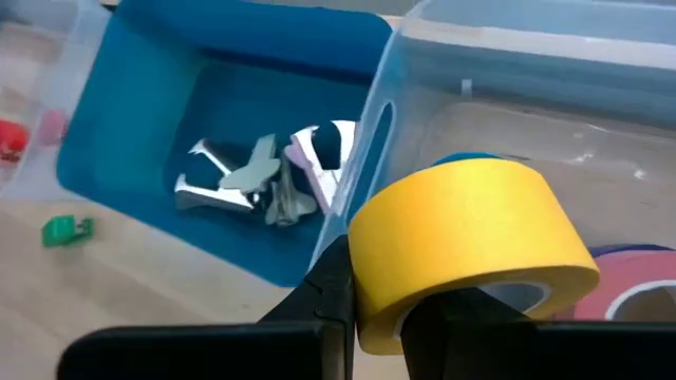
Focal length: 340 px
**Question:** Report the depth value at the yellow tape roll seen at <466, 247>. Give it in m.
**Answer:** Around 0.063 m.

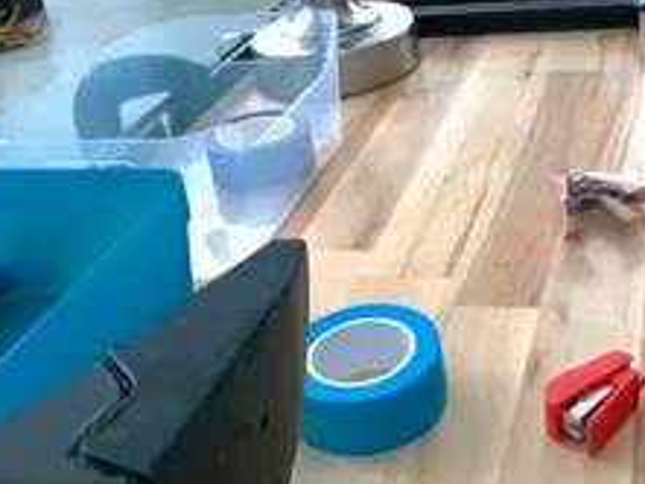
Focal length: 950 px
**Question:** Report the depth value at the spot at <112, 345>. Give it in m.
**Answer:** Around 0.394 m.

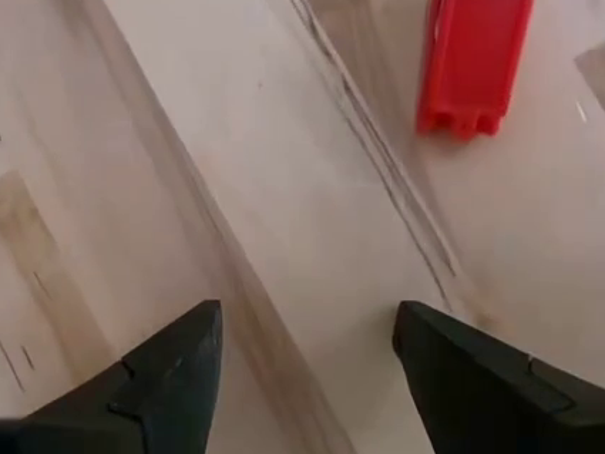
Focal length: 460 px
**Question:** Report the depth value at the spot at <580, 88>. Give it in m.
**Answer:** Around 0.097 m.

